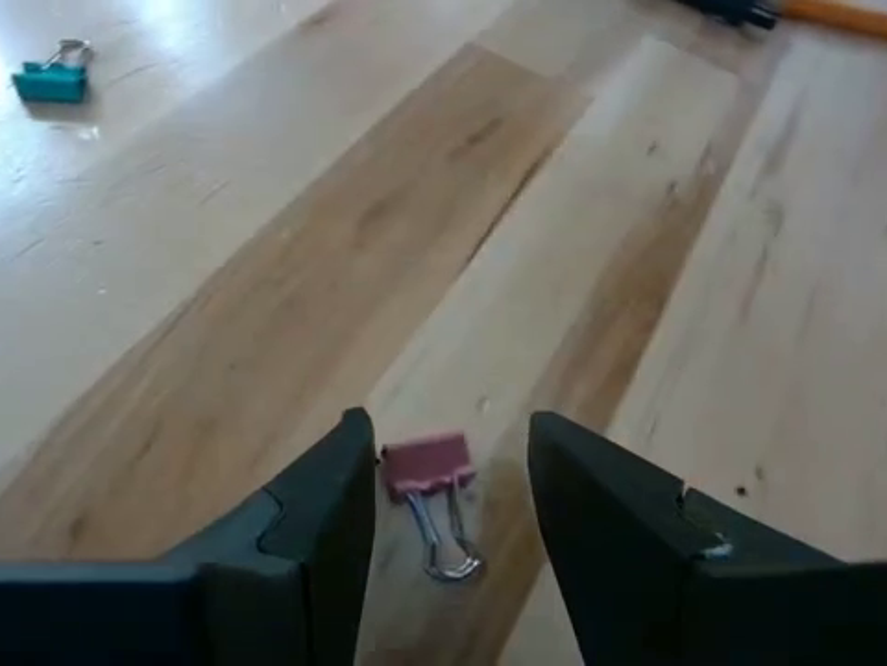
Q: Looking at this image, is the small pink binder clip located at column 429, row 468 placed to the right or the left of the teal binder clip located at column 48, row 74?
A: right
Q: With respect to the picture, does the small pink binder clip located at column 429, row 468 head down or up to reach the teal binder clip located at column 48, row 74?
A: up
